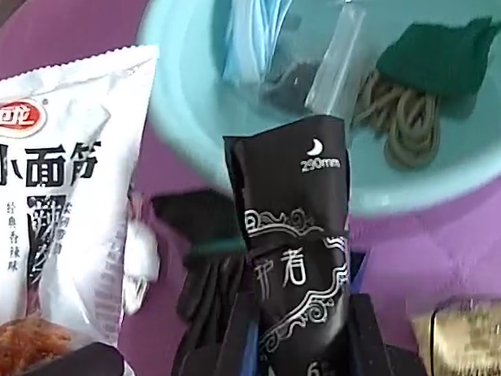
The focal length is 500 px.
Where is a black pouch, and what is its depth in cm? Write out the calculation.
Pixel: (300, 258)
Opposite edges: (252, 280), (349, 270)
Span in pixels = √((349 - 252)² + (280 - 270)²) = 98 px
Physical span ≈ 2.3 cm
Distance from the camera = focal length · physical span / span in pixels = 500 · 2.3 / 98 = 11.7 cm
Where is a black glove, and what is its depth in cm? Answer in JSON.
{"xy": [211, 265], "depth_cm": 28.9}
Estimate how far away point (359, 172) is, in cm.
33.0
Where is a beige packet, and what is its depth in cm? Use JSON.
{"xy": [483, 347], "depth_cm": 25.5}
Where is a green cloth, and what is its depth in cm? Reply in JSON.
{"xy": [438, 59], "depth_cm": 31.5}
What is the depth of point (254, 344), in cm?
10.2
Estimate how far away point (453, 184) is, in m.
0.218
